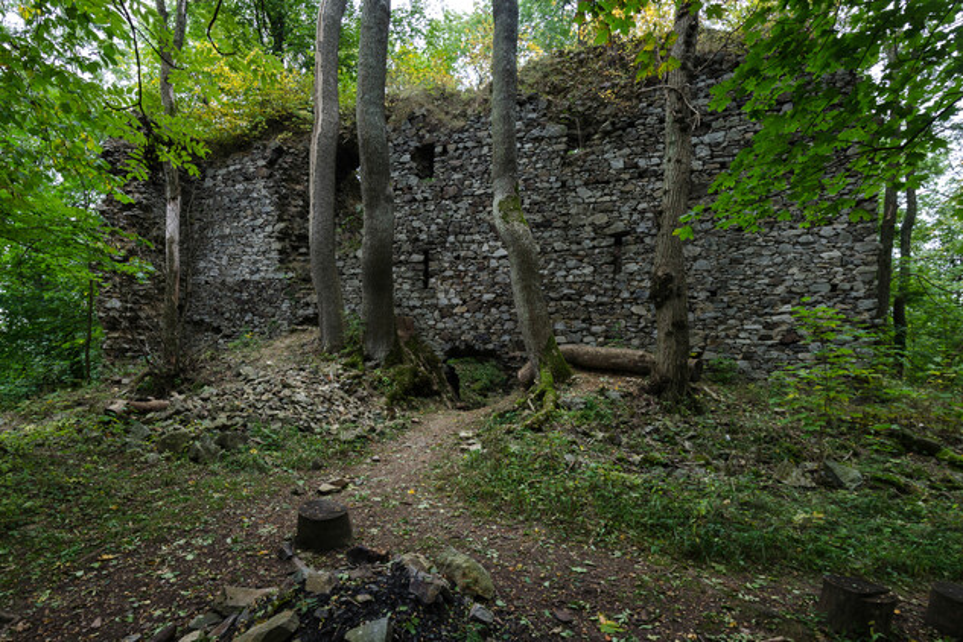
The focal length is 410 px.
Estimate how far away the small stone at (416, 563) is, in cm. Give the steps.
Edges: (399, 555), (431, 569)
Physical size: about 20.2 cm
Apparent size = sqrt((431 - 399)^2 + (569 - 555)^2) = 35 px
Depth = focal length * physical size / apparent size = 410 * 20.2 / 35 = 236.6 cm
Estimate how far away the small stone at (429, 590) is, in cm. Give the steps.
Edges: (408, 590), (449, 590)
Physical size: about 20.8 cm
Apparent size = 449 - 408 = 41 px
Depth = focal length * physical size / apparent size = 410 * 20.8 / 41 = 208.0 cm
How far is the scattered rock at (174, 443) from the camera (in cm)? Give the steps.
Edges: (157, 442), (191, 442)
Physical size: about 37.4 cm
Apparent size = 191 - 157 = 34 px
Depth = focal length * physical size / apparent size = 410 * 37.4 / 34 = 451.0 cm
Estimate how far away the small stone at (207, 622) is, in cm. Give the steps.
Edges: (189, 631), (219, 613)
Physical size: about 17.2 cm
Apparent size = sqrt((219 - 189)^2 + (631 - 613)^2) = 35 px
Depth = focal length * physical size / apparent size = 410 * 17.2 / 35 = 201.5 cm
